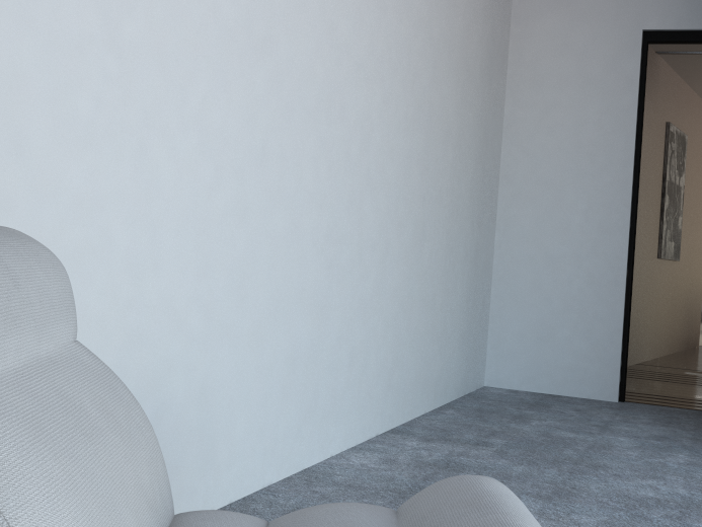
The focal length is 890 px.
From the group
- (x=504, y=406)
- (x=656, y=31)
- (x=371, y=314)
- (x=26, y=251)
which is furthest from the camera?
(x=656, y=31)

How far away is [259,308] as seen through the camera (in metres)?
2.62

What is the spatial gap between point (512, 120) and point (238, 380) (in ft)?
10.1

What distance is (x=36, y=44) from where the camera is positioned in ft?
5.69

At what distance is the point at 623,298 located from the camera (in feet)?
15.9

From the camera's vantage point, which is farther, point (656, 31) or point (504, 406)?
point (656, 31)

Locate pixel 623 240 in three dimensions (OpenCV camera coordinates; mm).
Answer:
(1520, -125, 4860)

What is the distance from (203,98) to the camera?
226 centimetres

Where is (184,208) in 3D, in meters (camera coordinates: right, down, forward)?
(-0.40, -0.14, 2.23)

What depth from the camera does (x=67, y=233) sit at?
1.86m

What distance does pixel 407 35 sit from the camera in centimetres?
356

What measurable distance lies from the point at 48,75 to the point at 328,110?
128cm

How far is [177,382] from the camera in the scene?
227 centimetres

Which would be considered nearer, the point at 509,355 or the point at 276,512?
the point at 276,512

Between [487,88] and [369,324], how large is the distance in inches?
75.1

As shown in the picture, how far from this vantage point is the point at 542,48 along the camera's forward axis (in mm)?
5053

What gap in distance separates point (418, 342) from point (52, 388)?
9.78 feet

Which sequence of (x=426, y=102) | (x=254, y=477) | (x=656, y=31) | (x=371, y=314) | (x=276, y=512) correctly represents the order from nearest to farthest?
1. (x=276, y=512)
2. (x=254, y=477)
3. (x=371, y=314)
4. (x=426, y=102)
5. (x=656, y=31)

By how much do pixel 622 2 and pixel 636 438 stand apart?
249 cm

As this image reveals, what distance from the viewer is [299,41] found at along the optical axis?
271 cm

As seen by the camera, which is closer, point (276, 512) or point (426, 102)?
point (276, 512)

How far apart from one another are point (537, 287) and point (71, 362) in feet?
13.4

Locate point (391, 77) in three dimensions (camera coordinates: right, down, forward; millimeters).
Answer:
(158, -723, 3435)
